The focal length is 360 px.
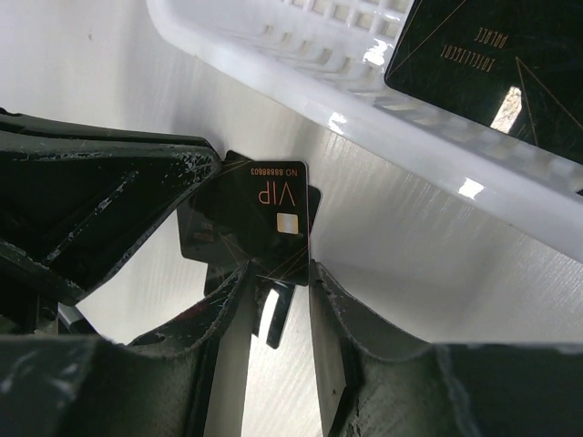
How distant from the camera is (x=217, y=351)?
6.6cm

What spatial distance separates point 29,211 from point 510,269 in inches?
6.53

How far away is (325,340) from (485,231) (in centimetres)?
6.1

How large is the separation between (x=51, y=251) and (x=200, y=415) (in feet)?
0.349

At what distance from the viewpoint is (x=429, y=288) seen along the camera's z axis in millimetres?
125

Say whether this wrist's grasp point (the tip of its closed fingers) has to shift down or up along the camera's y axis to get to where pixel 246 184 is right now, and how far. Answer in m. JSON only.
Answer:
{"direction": "up", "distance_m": 0.037}

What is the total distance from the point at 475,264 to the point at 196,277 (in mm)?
143

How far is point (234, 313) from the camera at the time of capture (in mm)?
91

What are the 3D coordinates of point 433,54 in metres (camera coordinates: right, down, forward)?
(0.042, -0.049, 0.104)

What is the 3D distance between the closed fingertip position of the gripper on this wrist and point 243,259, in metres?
0.032

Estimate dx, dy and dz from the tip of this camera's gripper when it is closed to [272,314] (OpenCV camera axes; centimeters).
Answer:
(-0.5, 2.5, 2.2)

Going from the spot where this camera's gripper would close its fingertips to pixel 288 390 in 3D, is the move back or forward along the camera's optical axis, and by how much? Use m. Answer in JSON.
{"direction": "forward", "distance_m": 0.028}

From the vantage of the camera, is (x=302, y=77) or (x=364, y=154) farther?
(x=364, y=154)

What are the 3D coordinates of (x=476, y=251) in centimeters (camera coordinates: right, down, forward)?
(5.9, 1.0, 11.3)

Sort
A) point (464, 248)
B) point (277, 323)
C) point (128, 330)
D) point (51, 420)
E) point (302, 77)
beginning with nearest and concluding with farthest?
point (51, 420)
point (302, 77)
point (464, 248)
point (277, 323)
point (128, 330)

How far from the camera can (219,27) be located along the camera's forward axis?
0.399ft

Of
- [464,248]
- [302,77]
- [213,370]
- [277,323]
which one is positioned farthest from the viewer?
[277,323]

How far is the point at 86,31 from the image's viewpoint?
21.4cm

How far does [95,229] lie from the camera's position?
0.474 ft

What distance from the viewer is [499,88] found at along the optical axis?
9.6 centimetres

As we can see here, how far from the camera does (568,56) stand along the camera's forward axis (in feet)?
0.284

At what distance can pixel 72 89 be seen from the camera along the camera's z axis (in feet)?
0.776

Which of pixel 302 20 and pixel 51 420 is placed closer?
pixel 51 420

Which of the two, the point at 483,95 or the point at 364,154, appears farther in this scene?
the point at 364,154

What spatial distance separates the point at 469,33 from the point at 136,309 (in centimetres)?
24.6

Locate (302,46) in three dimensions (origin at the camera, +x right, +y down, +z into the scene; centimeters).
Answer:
(0.4, -6.5, 13.2)
